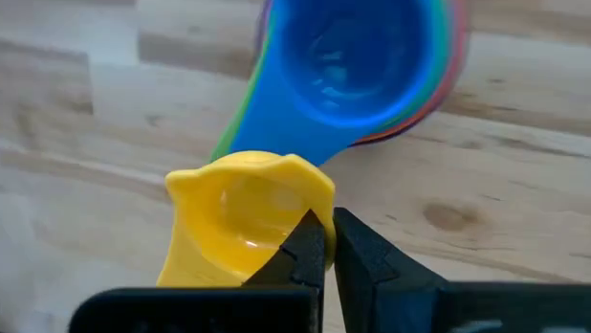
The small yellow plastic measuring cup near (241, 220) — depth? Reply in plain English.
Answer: About 11.9 cm from the camera.
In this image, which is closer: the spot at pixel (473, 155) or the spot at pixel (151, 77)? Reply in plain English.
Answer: I'd say the spot at pixel (473, 155).
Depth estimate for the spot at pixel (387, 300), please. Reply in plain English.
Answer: 5.5 cm or so.
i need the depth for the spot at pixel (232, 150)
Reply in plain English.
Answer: I'd estimate 13.9 cm.
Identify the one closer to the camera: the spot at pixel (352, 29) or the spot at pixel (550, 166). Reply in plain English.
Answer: The spot at pixel (352, 29), I think.
